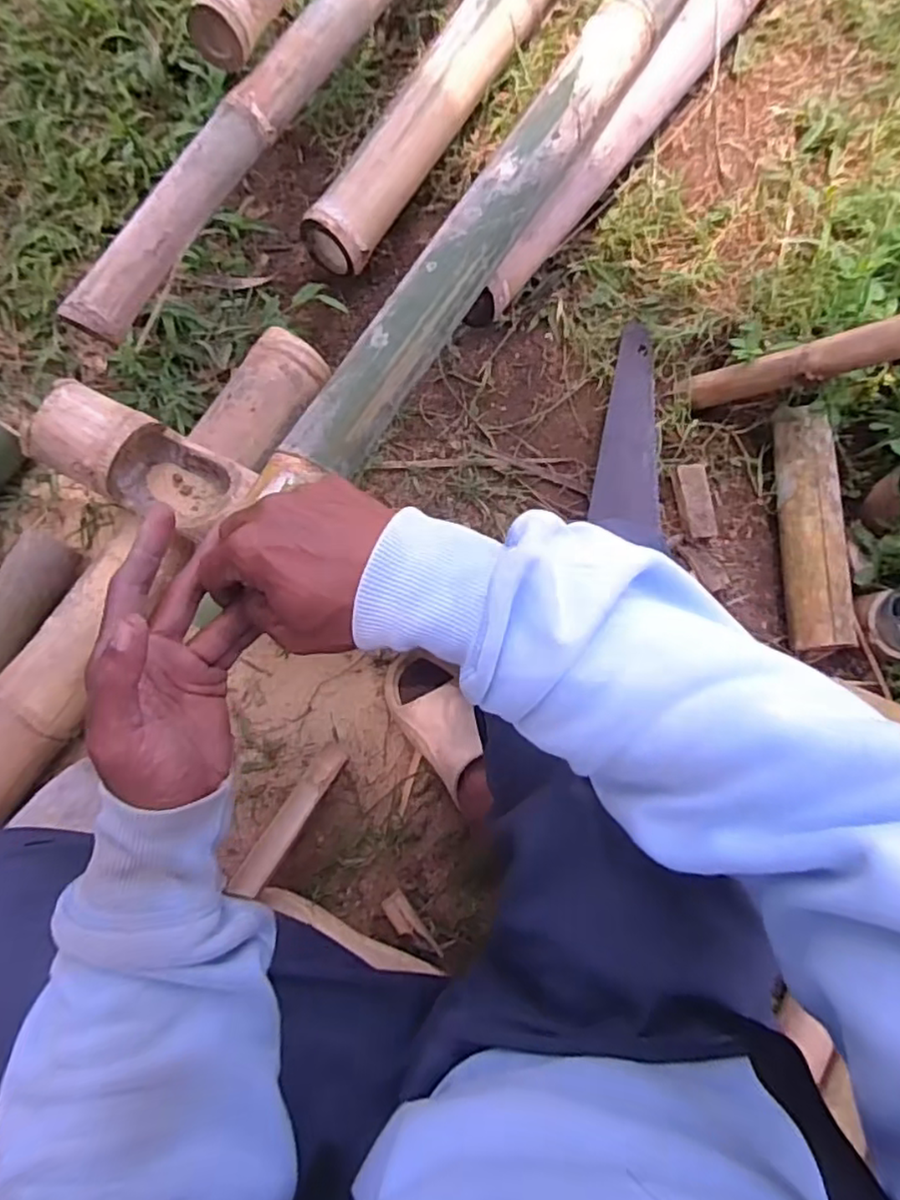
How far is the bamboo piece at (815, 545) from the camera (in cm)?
76.5
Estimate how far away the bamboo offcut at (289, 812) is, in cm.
68.5
